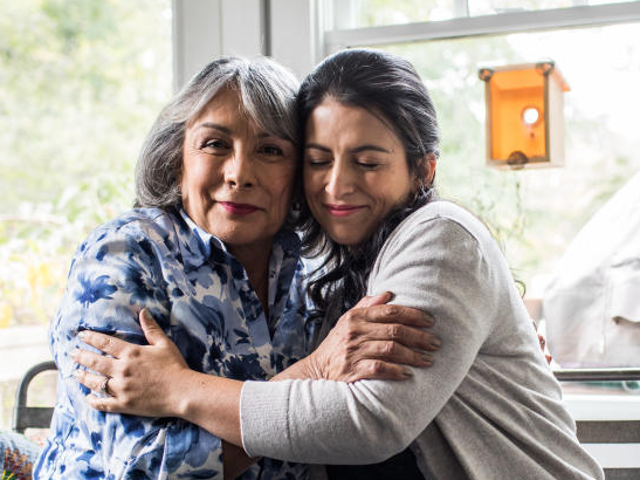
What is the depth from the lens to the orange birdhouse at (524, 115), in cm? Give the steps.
Edges: (522, 63), (522, 169)
True span across the view ≈ 27.9 cm
Apparent span = 169 - 63 = 106 px
Focal length ≈ 810 px
Distance = focal length · true span / apparent span = 810 · 27.9 / 106 = 213.2 cm
